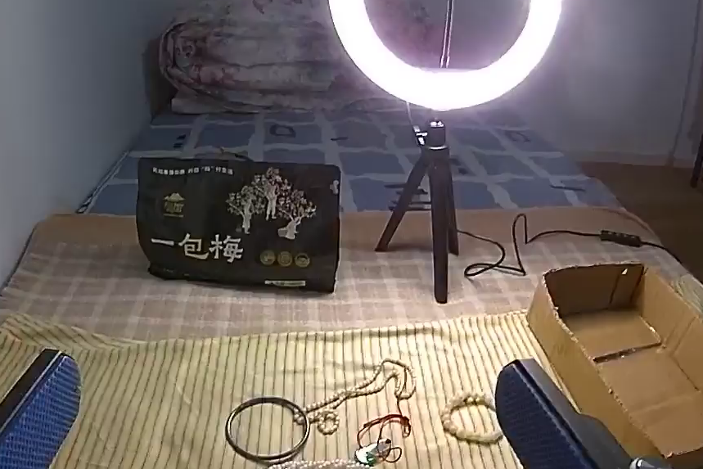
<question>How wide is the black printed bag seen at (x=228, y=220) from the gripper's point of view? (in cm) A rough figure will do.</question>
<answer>Around 14 centimetres, I'd say.</answer>
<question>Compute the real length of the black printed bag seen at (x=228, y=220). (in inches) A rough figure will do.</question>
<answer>It comes to about 9 inches.</answer>
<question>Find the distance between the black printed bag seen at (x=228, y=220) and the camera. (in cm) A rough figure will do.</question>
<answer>I'd say 57 centimetres.</answer>
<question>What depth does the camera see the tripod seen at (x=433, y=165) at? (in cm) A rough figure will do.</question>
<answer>Looks like 55 centimetres.</answer>
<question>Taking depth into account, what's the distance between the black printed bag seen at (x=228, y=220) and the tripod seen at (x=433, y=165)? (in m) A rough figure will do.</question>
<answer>The distance is about 0.24 metres.</answer>
